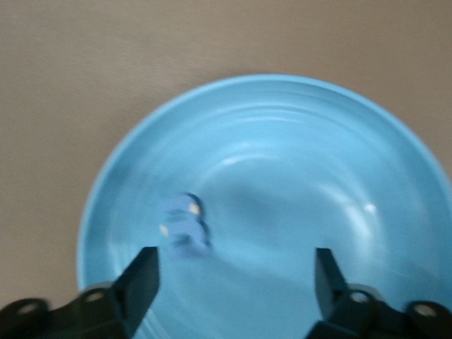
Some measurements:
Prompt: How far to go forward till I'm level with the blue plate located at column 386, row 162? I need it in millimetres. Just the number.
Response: 14

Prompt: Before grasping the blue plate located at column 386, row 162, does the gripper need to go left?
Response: no

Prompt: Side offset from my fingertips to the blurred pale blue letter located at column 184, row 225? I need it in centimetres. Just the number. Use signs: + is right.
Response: -3.0

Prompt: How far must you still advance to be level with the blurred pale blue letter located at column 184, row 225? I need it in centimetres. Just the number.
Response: 1.7

